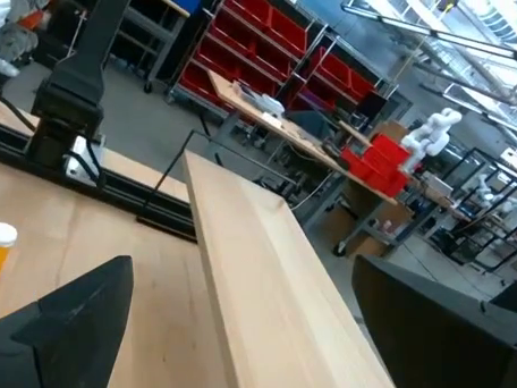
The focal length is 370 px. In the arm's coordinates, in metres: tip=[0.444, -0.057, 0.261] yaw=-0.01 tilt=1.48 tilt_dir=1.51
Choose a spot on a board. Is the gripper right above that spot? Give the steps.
Board: at (262, 272)
Spot straight below the gripper: below the picture
Offset right in the picture ≈ 0.124 m
Offset up in the picture ≈ 0.216 m
Picture right, in the arm's axes = (cos(yaw), sin(yaw)) = (cos(-0.01), sin(-0.01)) = (1.000, -0.010)
Picture up, in the arm's axes = (-sin(yaw), cos(yaw)) = (0.010, 1.000)
Move = offset right * picture right + offset up * picture up = 0.124 * (1.000, -0.010) + 0.216 * (0.010, 1.000) = (0.126, 0.215) m
Goal = tip + move = (0.444, -0.057) + (0.126, 0.215) = (0.570, 0.158) m
Length of the move = sqrt(0.126^2 + 0.215^2) = 0.249 m
Lined up (within 0.02 m)? 0.249 >= 0.02, so no
